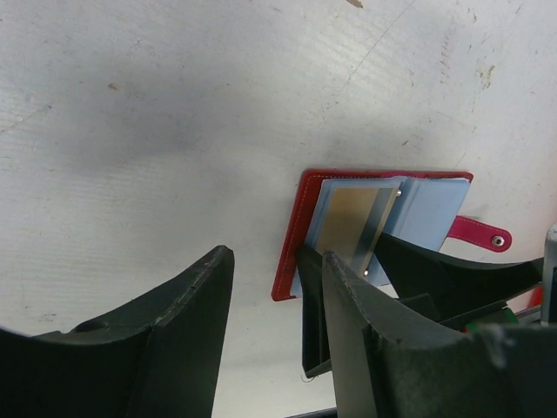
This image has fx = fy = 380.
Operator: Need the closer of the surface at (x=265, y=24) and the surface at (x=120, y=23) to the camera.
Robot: surface at (x=120, y=23)
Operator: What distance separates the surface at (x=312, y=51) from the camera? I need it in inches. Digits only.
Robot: 7.6
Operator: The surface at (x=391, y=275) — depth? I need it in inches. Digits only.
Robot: 10.6
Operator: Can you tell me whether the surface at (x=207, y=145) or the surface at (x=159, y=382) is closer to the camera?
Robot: surface at (x=159, y=382)
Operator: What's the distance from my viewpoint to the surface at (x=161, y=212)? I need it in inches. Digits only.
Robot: 8.0
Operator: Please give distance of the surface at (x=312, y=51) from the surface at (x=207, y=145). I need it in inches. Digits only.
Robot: 2.9
